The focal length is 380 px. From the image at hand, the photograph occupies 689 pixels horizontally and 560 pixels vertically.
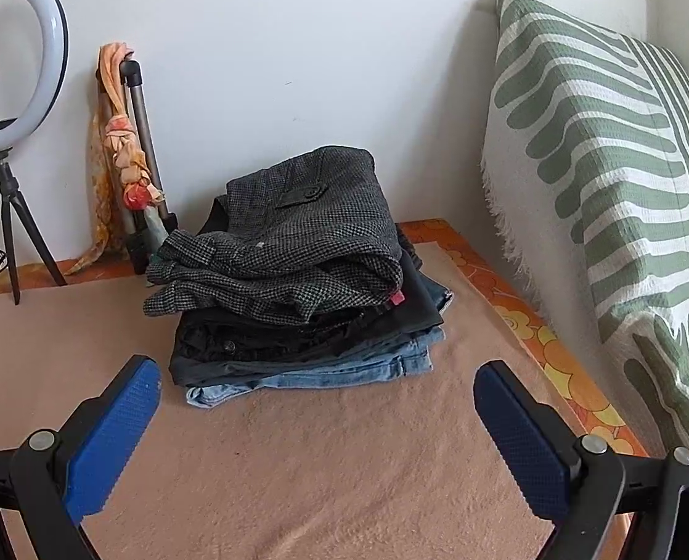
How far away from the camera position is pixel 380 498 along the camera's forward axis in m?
0.265

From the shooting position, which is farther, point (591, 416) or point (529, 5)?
point (529, 5)

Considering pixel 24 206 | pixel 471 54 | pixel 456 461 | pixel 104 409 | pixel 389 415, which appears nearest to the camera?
pixel 104 409

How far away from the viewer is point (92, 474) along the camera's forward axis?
0.067 metres

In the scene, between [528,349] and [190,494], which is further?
[528,349]

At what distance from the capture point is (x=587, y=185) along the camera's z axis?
1.294 ft

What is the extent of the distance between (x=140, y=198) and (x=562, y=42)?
2.003ft

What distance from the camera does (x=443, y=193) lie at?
0.650m

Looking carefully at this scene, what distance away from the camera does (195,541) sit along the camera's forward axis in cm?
22.0

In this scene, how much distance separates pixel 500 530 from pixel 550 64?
0.534 m

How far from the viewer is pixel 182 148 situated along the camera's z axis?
496 millimetres

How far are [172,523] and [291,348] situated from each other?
0.182 metres

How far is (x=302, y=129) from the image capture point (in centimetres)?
52.9

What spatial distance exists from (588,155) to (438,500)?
41.3 cm

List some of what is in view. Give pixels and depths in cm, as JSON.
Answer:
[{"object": "bare peach blanket", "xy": [344, 512], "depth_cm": 25.4}, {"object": "striped pillow", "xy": [621, 160], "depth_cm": 37.5}]

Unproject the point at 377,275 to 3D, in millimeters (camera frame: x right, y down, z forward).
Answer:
(25, -3, 291)

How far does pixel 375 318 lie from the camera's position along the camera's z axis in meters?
0.326

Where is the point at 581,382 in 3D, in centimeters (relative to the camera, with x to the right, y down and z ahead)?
(26.6, 11.8, 35.7)
